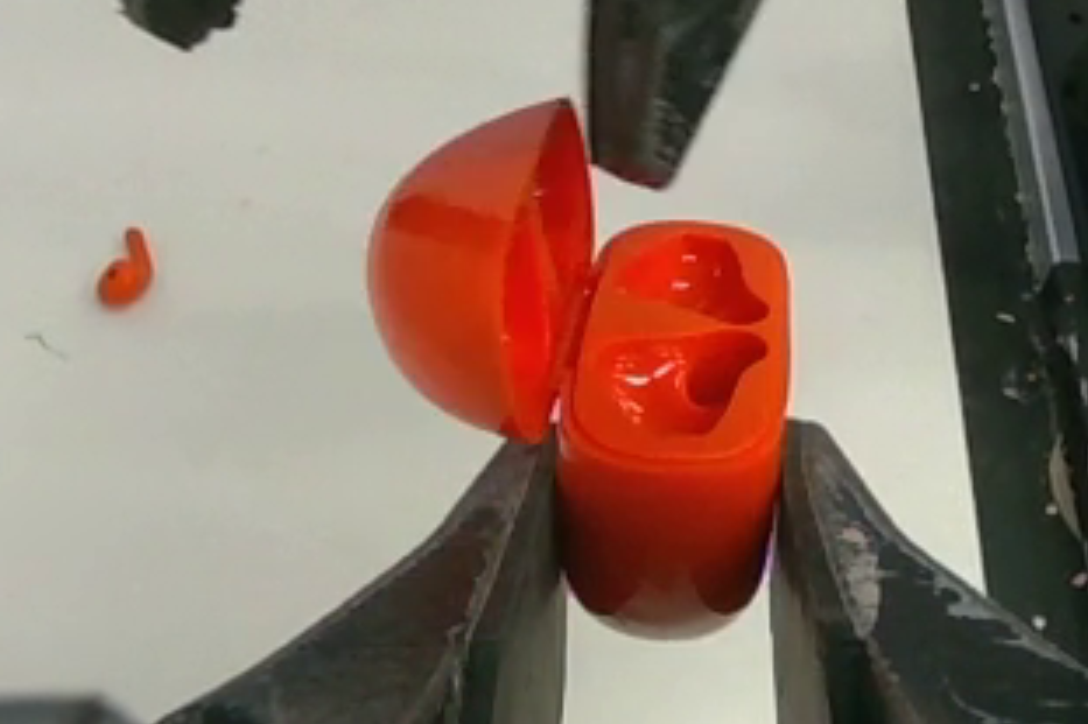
- The case lid doesn't move. Which way, right or left, does the red charging case seen at 655,337 need to travel in the image to reach it?
A: left B: right
- A
- Considering the gripper fingers open to 4 cm, is the case lid narrow enough to fit between them?
A: No B: Yes
- B
